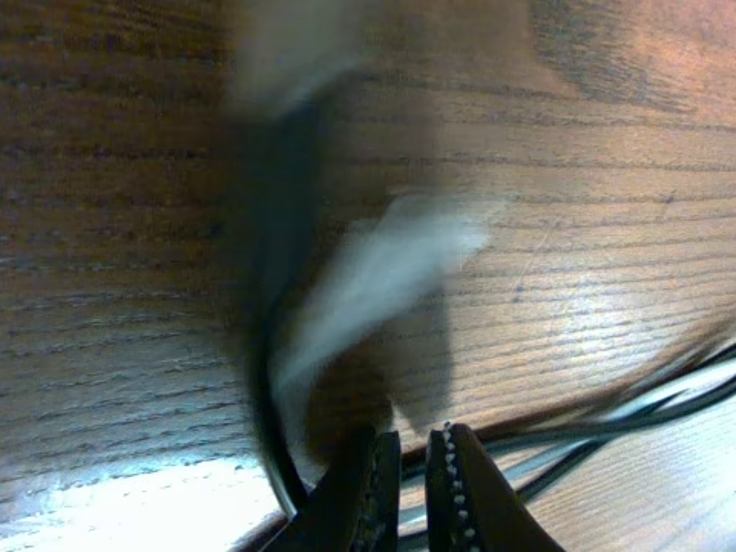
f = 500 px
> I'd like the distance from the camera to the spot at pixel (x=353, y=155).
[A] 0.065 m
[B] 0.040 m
[A]
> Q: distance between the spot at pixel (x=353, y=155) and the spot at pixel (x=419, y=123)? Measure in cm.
1.0 cm
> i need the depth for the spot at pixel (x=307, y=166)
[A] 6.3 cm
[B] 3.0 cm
[A]
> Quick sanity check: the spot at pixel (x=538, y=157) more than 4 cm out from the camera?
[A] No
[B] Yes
[B]
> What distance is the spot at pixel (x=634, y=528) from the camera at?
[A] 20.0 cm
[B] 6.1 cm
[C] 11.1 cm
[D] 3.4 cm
[A]
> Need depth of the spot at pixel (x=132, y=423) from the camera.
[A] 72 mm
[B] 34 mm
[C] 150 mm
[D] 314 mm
[A]
